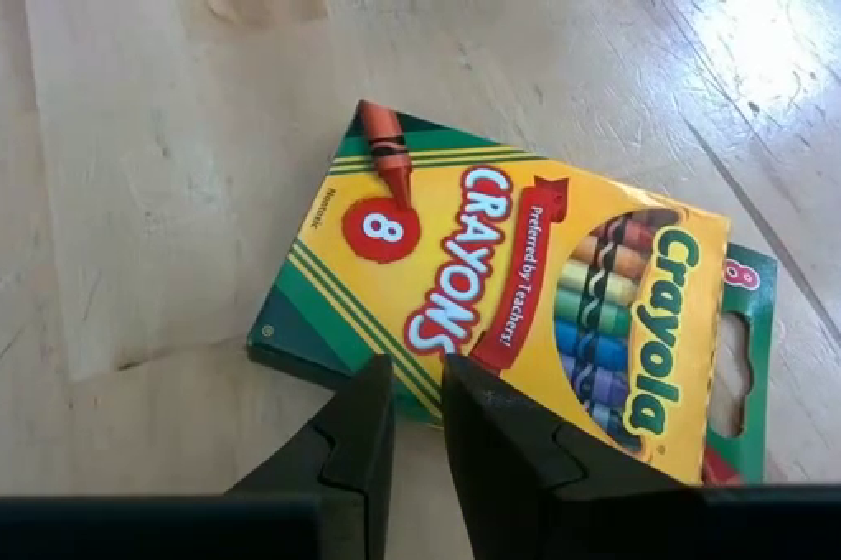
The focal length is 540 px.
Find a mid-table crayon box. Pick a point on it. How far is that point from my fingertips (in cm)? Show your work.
Where the fingertips would meet: pixel (427, 384), depth ≈ 10.9 cm
Mid-table crayon box: pixel (515, 262), depth ≈ 12.3 cm
Ahead = object depth − fingertip depth = 12.3 − 10.9 = 1.4 cm
Right of the fingertips ≈ 2.2 cm
Down from the fingertips ≈ -2.5 cm
Distance = √(ahead² + right² + down²) = √(1.4² + 2.2² + (-2.5)²) = 3.6 cm
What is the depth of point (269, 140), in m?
0.147
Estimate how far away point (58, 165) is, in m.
0.141
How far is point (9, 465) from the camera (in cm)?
11.1
